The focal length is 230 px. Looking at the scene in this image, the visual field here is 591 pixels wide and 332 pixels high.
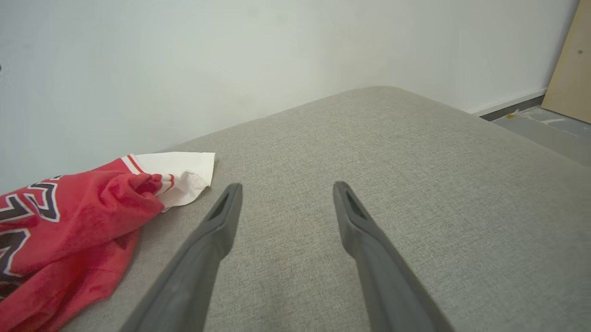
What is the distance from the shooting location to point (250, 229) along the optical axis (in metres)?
0.204

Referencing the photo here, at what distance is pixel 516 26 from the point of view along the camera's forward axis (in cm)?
64.8

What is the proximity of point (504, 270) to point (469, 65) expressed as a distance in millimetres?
798

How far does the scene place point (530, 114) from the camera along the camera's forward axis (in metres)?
0.789

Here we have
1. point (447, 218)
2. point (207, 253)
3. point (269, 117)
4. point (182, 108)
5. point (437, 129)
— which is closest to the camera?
point (207, 253)

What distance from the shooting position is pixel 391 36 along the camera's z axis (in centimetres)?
59.0

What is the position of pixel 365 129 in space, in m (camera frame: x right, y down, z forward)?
(0.093, -0.073, 0.302)

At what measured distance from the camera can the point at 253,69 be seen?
1.839 ft

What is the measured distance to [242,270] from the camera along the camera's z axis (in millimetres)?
177

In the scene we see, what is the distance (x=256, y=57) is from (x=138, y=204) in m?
0.480

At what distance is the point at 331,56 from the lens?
58.5 cm

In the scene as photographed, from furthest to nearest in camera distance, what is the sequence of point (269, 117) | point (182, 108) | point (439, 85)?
1. point (439, 85)
2. point (182, 108)
3. point (269, 117)

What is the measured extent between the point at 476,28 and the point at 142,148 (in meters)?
1.001

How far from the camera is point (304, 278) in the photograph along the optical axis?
0.541 feet

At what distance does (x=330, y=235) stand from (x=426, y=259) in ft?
0.233

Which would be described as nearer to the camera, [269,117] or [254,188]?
[254,188]

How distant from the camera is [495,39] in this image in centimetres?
65.7

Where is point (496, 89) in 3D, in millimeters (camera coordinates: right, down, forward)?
(692, -326, 754)

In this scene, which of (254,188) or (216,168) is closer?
(254,188)

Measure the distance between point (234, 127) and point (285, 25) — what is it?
29.8 cm

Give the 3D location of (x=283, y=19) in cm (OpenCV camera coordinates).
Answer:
(-3.1, -38.3, 51.9)

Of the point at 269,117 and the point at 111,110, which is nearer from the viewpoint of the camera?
the point at 269,117
